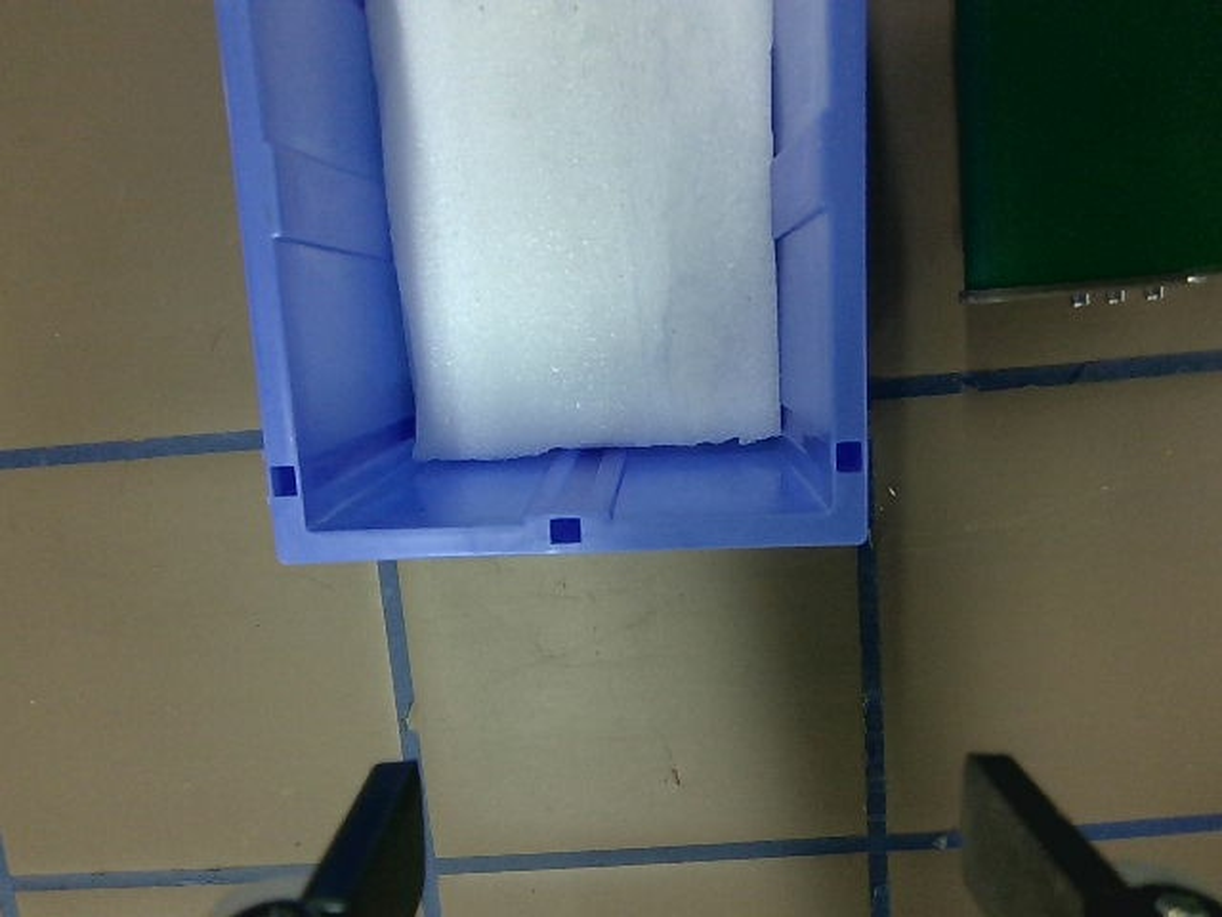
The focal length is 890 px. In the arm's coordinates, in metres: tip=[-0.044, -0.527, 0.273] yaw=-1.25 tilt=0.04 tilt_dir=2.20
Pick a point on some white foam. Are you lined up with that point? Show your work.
White foam: pixel (579, 144)
Spot straight below the gripper: (666, 507)
Gap right in the picture ~ -0.035 m
Gap up in the picture ~ 0.165 m
Picture right, in the arm's axes = (cos(yaw), sin(yaw)) = (cos(-1.25), sin(-1.25)) = (0.315, -0.949)
Picture up, in the arm's axes = (-sin(yaw), cos(yaw)) = (0.949, 0.315)
Move = gap right * picture right + gap up * picture up = -0.035 * (0.315, -0.949) + 0.165 * (0.949, 0.315) = (0.146, 0.085) m
New position = tip + move = (-0.044, -0.527) + (0.146, 0.085) = (0.102, -0.442) m
Distance to move = sqrt(0.146**2 + 0.085**2) = 0.169 m
Lined up (within 0.02 m)? 0.169 >= 0.02, so no
